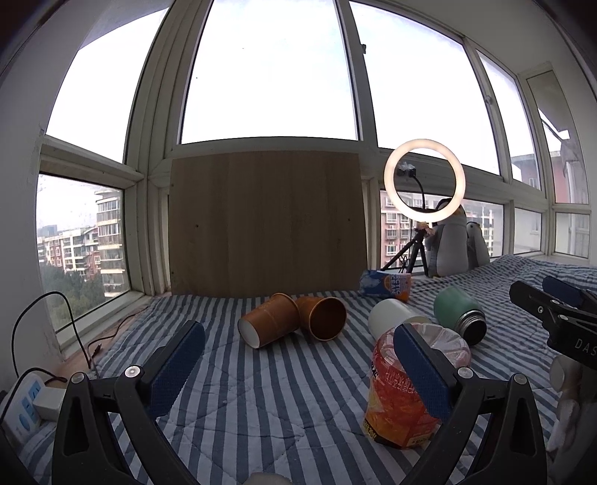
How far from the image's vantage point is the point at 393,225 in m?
0.757

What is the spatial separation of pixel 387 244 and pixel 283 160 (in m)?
0.448

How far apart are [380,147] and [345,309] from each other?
59.1 centimetres

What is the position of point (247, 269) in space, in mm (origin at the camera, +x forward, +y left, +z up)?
(589, 132, -40)

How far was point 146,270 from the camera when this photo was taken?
0.591 metres

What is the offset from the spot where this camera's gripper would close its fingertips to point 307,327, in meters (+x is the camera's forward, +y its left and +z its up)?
(0.219, -0.014, -0.080)

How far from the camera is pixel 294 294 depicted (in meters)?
0.572

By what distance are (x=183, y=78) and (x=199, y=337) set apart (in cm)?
86.0

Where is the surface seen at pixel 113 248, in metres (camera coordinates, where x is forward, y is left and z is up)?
(0.498, 0.525, 0.017)

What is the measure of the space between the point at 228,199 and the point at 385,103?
2.179ft

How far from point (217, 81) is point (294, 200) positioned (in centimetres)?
52.3

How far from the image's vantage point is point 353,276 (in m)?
0.627

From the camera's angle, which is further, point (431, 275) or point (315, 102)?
point (431, 275)

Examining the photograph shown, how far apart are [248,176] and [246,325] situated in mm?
415

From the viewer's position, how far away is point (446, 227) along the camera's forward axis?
0.690 metres

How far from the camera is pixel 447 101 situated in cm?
71.6

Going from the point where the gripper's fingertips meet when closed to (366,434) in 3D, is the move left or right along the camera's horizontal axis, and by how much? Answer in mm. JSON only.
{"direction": "right", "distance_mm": 63}

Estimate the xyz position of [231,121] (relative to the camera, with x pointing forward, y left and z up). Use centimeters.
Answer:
(62.1, 21.3, 42.3)

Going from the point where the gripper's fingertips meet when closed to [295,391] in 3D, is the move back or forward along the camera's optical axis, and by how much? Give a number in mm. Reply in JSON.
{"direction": "forward", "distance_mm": 101}

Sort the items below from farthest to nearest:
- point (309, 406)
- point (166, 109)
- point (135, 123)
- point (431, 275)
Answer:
point (431, 275), point (166, 109), point (135, 123), point (309, 406)

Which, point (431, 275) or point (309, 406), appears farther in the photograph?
point (431, 275)

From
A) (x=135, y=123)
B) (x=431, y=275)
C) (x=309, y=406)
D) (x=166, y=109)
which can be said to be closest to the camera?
(x=309, y=406)

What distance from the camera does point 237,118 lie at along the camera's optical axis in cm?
62.2

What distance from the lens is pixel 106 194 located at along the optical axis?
45.0 cm

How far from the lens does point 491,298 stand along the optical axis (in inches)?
16.69

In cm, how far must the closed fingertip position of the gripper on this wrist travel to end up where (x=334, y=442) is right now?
13.8
